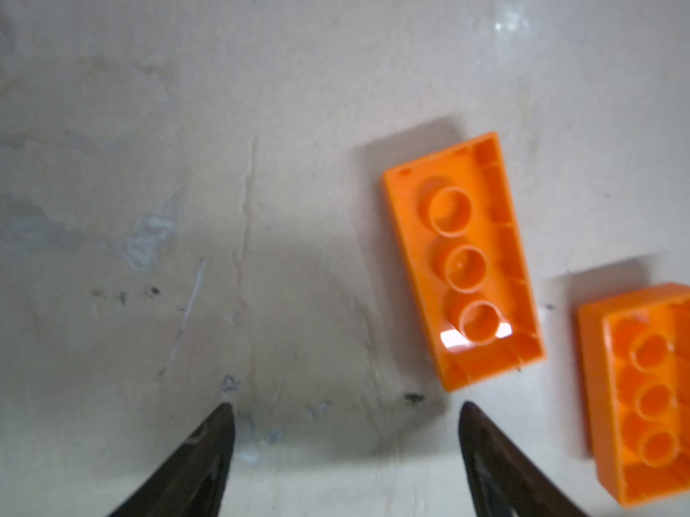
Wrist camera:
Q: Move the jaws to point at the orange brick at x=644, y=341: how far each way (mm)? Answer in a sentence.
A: That's 97 millimeters to the right and 21 millimeters up.
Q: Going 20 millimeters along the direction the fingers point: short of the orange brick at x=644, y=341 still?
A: nope
